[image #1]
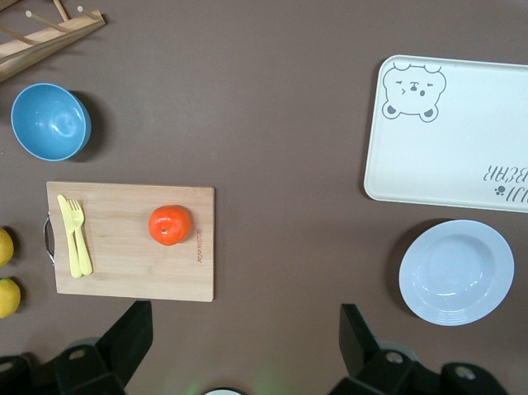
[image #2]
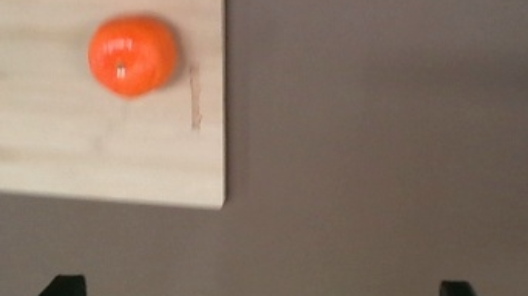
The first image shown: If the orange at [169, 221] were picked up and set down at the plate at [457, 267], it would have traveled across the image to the right.
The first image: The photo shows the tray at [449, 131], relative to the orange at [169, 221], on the right.
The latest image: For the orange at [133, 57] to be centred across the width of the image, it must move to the right.
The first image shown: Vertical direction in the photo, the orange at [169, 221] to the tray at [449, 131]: up.
